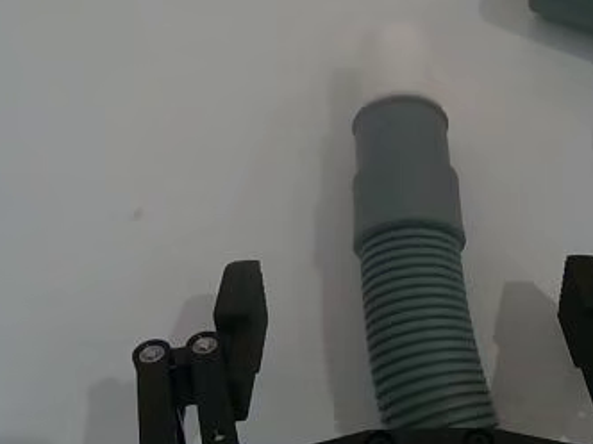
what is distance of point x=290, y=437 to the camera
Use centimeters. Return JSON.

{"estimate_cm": 16.6}

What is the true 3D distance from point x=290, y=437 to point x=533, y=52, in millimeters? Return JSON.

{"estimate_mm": 133}

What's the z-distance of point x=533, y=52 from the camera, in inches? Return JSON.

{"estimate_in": 8.2}

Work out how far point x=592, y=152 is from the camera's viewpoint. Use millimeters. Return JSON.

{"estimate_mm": 189}

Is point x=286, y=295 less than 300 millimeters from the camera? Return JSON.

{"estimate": true}

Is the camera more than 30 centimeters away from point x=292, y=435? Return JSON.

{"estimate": false}

